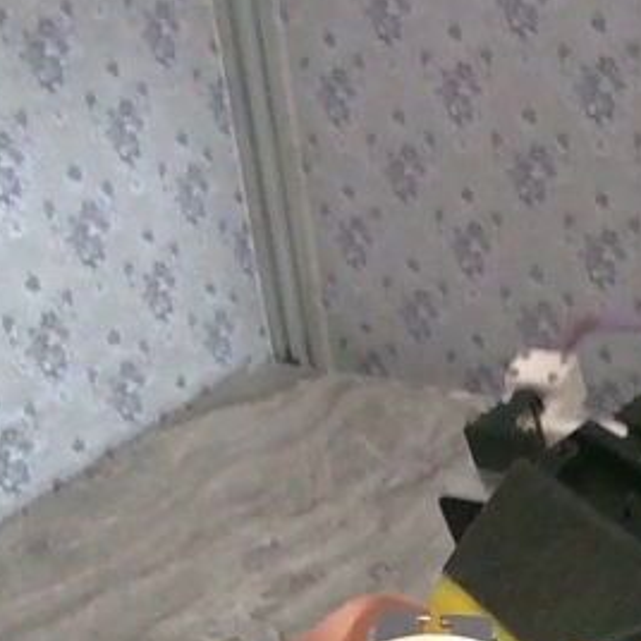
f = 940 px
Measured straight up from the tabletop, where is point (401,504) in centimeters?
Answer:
0.0 centimeters
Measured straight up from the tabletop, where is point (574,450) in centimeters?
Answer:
22.0 centimeters
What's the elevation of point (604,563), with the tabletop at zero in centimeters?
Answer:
21.7 centimeters
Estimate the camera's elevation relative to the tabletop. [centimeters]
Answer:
33.3 centimeters
